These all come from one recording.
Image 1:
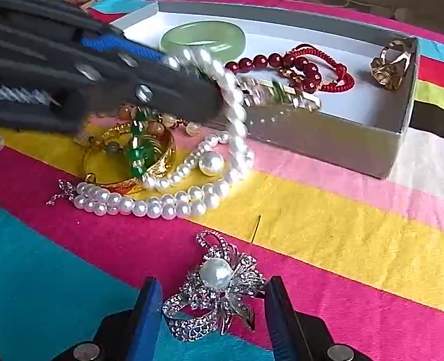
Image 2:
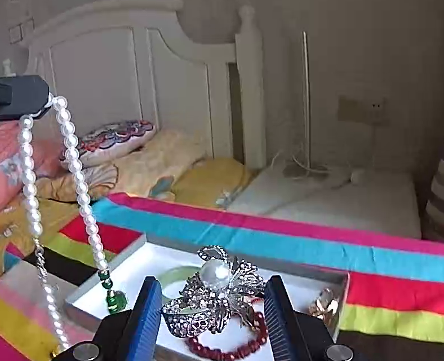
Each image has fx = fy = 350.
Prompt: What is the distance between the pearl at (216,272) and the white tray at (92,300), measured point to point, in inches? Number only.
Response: 12.7

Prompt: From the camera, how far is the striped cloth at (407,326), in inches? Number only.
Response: 12.5

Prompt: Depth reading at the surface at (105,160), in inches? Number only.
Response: 43.8

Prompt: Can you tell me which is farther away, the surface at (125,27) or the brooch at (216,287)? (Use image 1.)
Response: surface at (125,27)

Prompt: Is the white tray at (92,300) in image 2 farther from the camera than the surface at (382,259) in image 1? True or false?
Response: true

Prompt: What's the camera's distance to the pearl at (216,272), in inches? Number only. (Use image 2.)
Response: 5.3

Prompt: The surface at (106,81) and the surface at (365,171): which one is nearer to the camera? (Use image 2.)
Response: surface at (365,171)

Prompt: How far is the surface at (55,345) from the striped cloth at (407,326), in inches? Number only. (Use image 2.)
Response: 15.6

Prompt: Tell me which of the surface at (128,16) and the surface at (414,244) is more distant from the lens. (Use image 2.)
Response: surface at (128,16)

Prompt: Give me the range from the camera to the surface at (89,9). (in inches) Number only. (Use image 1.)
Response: 19.1

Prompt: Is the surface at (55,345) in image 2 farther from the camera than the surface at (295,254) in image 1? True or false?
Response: true

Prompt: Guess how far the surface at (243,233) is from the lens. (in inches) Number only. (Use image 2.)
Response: 21.2

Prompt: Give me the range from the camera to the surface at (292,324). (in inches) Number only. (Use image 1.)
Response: 3.4

